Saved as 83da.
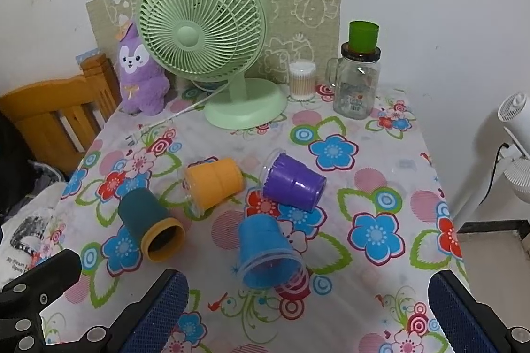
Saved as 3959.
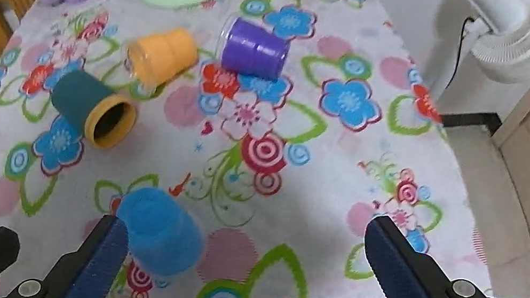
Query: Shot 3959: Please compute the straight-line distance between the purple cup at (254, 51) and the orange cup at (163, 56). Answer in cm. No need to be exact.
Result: 11
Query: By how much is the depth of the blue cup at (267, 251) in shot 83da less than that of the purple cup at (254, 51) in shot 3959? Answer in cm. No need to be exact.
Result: 8
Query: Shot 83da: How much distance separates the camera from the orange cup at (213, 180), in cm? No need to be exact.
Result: 38
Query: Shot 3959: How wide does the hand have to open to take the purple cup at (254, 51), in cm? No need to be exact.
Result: 8
